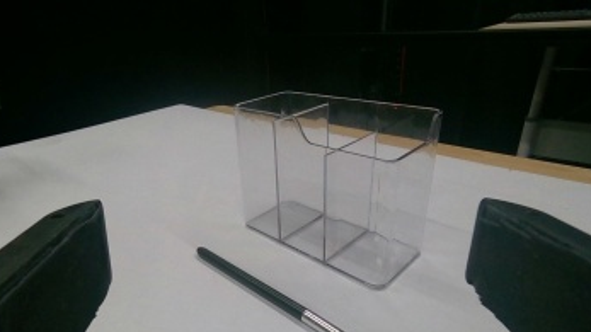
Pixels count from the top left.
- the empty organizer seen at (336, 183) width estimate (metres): 0.133
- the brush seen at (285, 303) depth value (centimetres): 21.8
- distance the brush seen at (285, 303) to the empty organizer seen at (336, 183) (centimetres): 7.8
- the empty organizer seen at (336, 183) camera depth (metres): 0.221
